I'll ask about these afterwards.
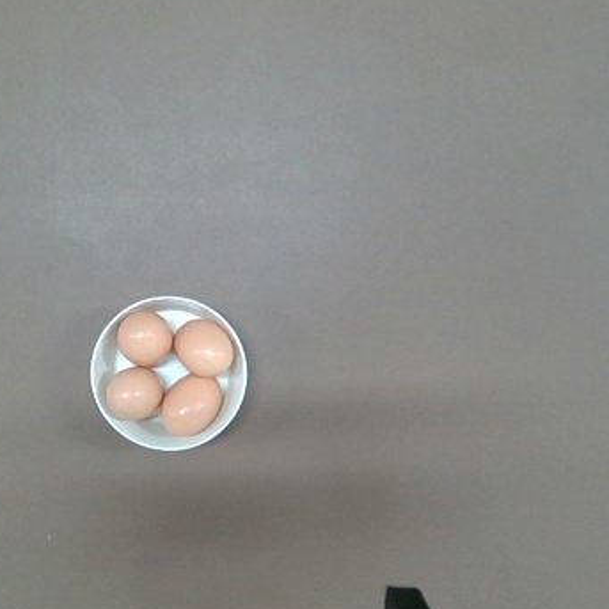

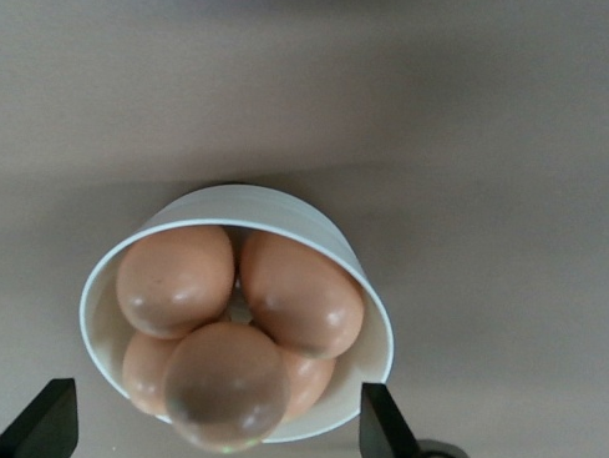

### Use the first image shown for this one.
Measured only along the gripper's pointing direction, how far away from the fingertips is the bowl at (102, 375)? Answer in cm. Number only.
37.3

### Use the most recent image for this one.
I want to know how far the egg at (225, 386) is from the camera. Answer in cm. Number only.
15.4

